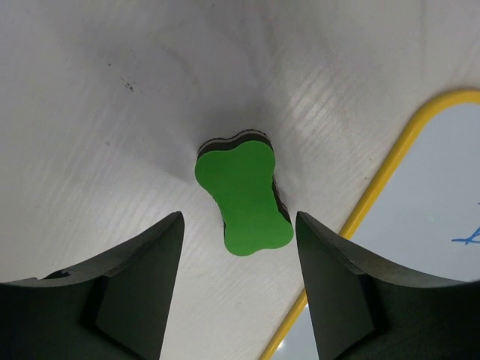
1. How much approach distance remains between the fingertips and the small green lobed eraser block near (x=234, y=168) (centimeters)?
1.6
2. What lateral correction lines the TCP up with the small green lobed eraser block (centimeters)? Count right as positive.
-0.2
